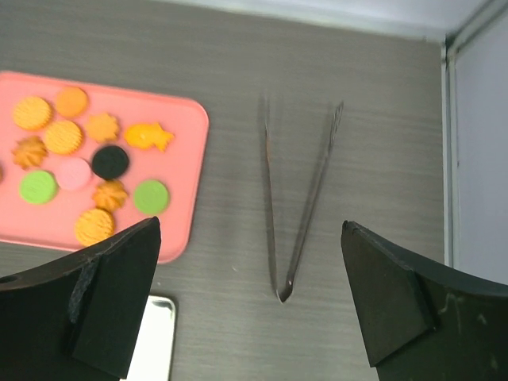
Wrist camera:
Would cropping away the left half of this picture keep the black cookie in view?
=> No
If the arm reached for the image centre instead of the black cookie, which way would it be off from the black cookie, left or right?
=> Right
